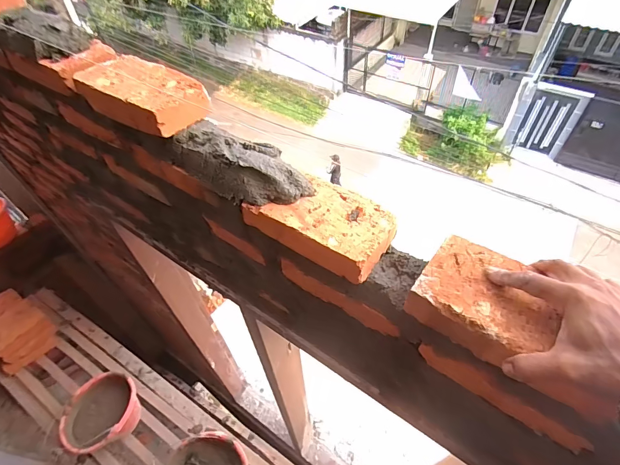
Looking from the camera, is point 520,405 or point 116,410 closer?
point 520,405

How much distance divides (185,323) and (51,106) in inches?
45.17

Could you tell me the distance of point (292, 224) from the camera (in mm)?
455

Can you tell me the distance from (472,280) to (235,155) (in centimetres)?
32.8

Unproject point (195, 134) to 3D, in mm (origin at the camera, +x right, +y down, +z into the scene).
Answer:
(-162, -138, 510)

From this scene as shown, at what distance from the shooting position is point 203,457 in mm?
1259

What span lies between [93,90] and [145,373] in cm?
142.9

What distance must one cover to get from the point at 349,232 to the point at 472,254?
5.58 inches

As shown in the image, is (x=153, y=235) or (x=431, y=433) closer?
(x=431, y=433)

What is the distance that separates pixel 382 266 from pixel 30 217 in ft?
7.34

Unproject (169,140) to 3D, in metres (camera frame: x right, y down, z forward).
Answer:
(-0.202, -0.133, 0.517)

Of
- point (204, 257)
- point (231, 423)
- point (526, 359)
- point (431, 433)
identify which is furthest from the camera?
point (231, 423)

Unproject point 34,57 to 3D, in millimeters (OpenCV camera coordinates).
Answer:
(-465, -296, 608)

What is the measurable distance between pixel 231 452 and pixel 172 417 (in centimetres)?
35.9

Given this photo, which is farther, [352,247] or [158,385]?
[158,385]

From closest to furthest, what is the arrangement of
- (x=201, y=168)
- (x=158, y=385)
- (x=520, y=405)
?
(x=520, y=405)
(x=201, y=168)
(x=158, y=385)

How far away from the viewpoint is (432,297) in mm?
374

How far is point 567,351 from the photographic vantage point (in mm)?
304

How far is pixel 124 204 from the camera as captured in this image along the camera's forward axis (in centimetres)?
86.1

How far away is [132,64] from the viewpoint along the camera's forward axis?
0.57 metres

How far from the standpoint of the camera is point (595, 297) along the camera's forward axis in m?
0.31

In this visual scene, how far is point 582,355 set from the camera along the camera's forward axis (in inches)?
11.64

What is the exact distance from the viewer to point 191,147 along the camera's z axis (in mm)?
508
